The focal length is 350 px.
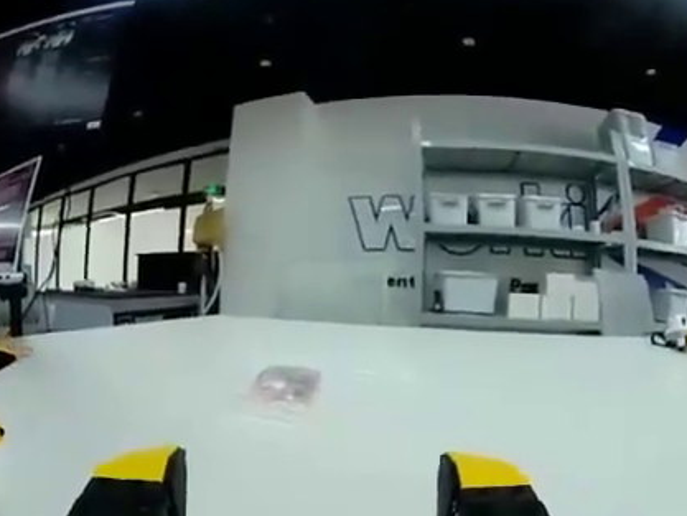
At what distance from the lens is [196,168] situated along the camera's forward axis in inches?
171.94

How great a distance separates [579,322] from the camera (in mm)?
2594

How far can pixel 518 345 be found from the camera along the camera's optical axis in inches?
28.00

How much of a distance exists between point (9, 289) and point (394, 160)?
383.6cm

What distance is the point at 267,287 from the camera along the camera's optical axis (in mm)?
3919

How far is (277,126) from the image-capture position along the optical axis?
13.519 ft

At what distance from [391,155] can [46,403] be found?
157.08 inches

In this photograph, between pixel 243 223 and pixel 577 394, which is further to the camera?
pixel 243 223

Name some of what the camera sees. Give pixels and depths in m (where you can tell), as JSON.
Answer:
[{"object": "monitor", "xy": [2, 215]}, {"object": "bag", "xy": [285, 386], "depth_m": 0.353}]

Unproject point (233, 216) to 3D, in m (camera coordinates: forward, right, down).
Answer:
(4.057, -1.320, -0.515)

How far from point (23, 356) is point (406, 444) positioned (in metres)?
0.55

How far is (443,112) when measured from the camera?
373.3cm

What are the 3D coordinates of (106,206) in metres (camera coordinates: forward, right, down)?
(4.423, -3.587, -0.883)

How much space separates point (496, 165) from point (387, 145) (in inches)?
50.14

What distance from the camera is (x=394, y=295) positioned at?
3687 mm

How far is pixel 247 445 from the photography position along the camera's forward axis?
23.1 centimetres

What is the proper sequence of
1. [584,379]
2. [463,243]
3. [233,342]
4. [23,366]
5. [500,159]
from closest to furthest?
[23,366] < [584,379] < [233,342] < [500,159] < [463,243]
